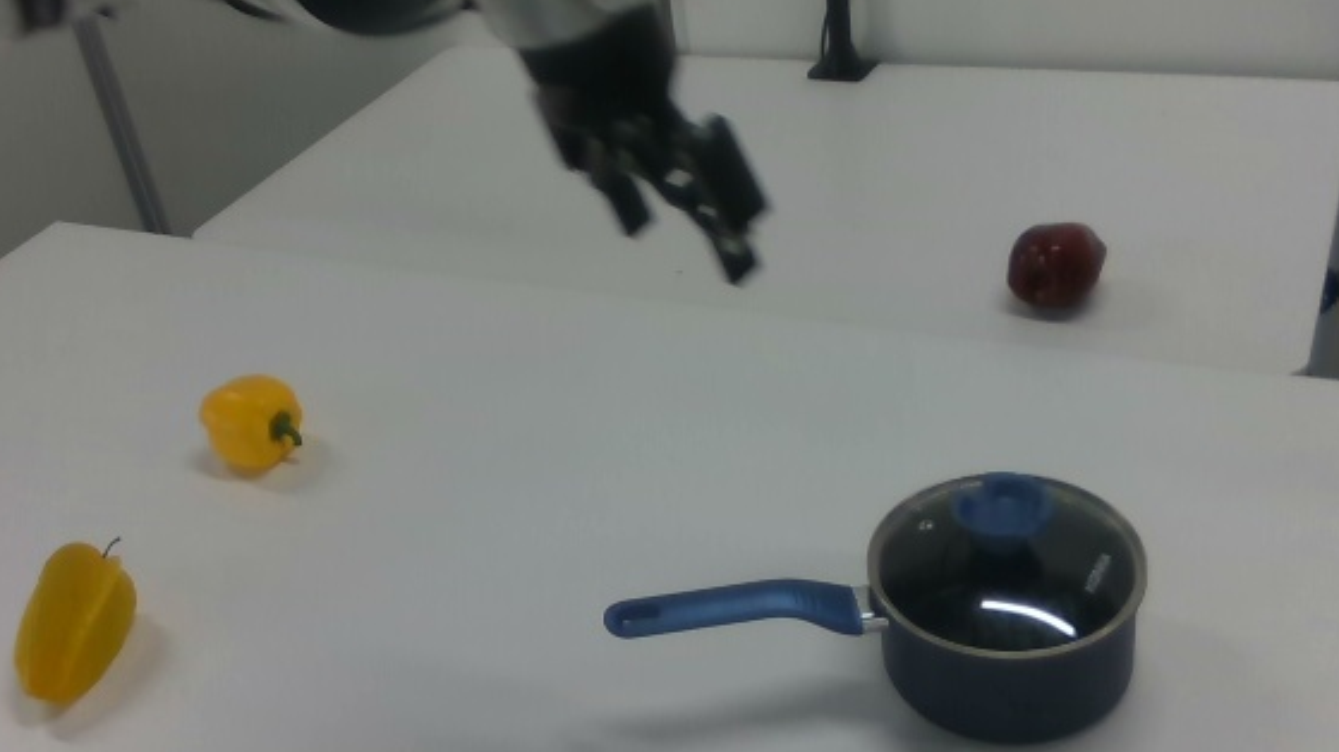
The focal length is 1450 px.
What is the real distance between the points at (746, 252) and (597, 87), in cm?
12.4
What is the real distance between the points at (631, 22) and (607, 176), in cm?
13.4
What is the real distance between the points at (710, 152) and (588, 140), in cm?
8.6
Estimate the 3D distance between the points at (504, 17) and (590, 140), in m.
0.103
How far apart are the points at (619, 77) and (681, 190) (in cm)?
7.3
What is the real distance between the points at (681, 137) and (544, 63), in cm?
7.6
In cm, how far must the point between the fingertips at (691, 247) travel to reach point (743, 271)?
5.8
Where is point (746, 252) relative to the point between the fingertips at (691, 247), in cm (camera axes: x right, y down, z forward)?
2.7, 0.7, -5.3
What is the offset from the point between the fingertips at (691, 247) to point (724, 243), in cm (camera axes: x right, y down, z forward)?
1.5, 0.2, -5.7
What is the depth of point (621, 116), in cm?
71.5
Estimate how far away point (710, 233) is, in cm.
75.2
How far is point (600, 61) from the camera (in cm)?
69.5
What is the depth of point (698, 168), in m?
0.710
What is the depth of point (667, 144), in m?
0.727
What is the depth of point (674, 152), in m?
0.732
